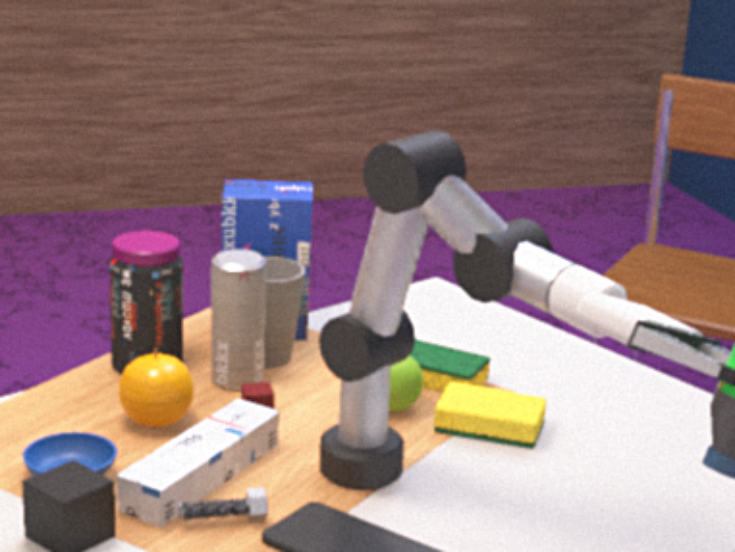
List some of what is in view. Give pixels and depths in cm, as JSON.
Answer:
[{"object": "bowl", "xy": [66, 448], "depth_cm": 127.5}, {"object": "block", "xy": [68, 510], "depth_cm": 111.0}]

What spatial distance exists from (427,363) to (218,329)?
214 millimetres

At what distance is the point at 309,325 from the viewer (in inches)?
62.89

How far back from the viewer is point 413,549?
114.7 cm

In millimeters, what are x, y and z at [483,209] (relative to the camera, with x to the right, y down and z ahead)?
(93, -54, 1150)

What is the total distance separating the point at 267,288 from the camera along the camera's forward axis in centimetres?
143.9

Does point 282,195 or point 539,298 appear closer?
point 539,298

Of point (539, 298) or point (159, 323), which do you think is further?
point (159, 323)

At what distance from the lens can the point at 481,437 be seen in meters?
1.347

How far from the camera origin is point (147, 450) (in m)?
1.300

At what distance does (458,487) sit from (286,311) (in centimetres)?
29.6

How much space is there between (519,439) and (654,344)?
14.24 inches

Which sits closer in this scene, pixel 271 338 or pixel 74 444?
pixel 74 444

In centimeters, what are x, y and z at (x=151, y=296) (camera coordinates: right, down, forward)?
(-21.2, 2.0, 140.3)

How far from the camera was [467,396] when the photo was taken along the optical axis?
4.514ft

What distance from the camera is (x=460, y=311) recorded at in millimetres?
1656

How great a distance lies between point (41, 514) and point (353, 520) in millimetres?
253

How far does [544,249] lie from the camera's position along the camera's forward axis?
116.5cm
